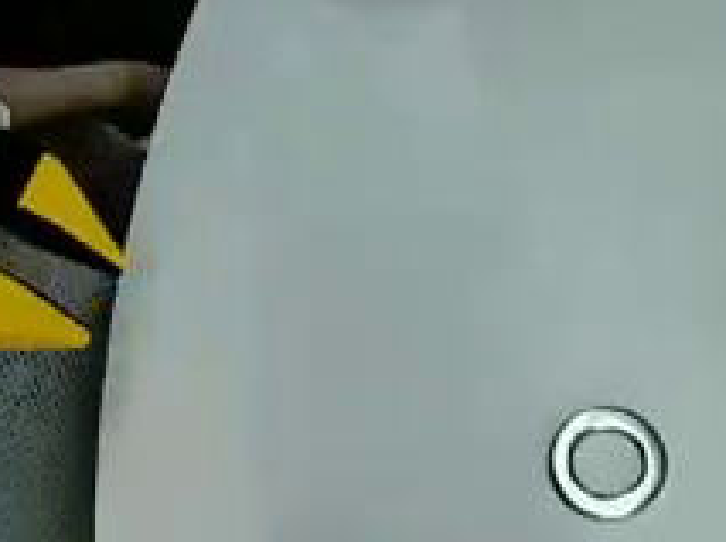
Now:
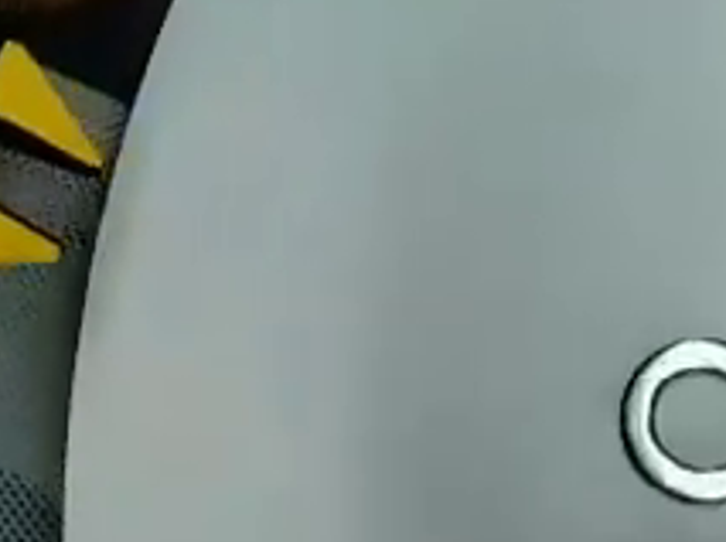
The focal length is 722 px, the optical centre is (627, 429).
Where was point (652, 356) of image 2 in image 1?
[566, 421]
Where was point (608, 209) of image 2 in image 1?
[524, 319]
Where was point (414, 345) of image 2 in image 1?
[389, 424]
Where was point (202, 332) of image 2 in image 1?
[213, 421]
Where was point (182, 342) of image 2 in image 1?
[195, 430]
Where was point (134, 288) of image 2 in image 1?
[146, 388]
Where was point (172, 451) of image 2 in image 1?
[194, 515]
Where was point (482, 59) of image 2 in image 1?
[419, 207]
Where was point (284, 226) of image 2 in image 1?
[275, 338]
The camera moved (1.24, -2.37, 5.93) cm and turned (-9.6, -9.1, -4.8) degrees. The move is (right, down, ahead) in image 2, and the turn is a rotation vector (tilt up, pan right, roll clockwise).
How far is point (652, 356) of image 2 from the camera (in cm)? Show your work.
Match in image 1: (566, 421)
Lens distortion: small
Without the rotation = (566, 421) rotated by (9.6, 9.1, 4.8) degrees = (687, 298)
Parallax in y = 298 - 356 = -58 px
Pixels from centre = 298 - 429 = -131 px
Depth = (focal length × move down - pixels from centre × move ahead) / parallax = (722 × (-2.37) - (-131) × 5.93) / (-58) = (-1711.14 - (-776.83)) / (-58) = -934.31 / (-58) = 16.1 cm
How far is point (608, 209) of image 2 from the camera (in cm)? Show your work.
Match in image 1: (524, 319)
Lens distortion: small
Without the rotation = (524, 319) rotated by (9.6, 9.1, 4.8) degrees = (653, 188)
Parallax in x = 653 - 608 = 45 px
Pixels from centre = 653 - 627 = 26 px
Depth = (focal length × move right - pixels from centre × move ahead) / parallax = (722 × 1.24 - 26 × 5.93) / 45 = (895.28 - 154.18) / 45 = 741.1 / 45 = 16.5 cm
